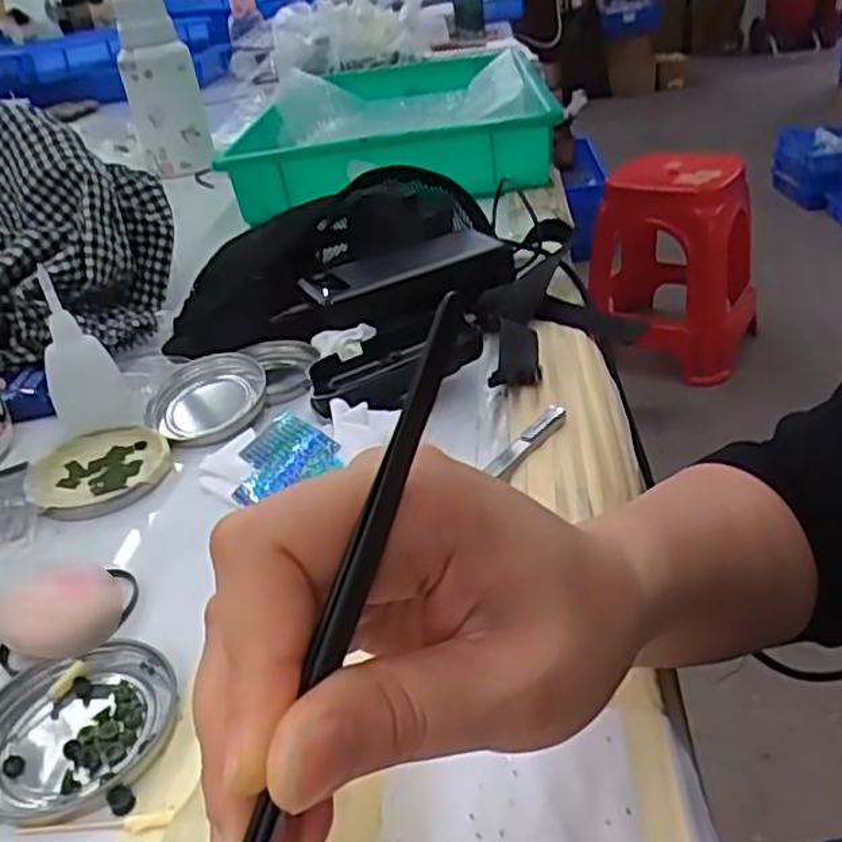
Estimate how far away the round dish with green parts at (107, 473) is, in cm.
46.6
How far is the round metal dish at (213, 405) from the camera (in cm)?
51.0
